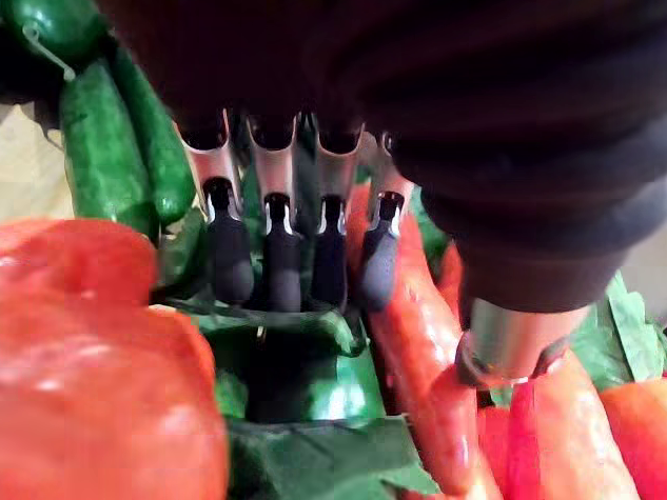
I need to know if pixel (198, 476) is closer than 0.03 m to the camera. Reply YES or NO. NO
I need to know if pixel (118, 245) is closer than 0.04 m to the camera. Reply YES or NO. NO
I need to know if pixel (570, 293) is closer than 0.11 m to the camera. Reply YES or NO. YES
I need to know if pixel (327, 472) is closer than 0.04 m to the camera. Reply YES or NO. NO
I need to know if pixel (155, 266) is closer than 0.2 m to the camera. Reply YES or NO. YES
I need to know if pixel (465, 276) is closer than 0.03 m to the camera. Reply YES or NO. NO
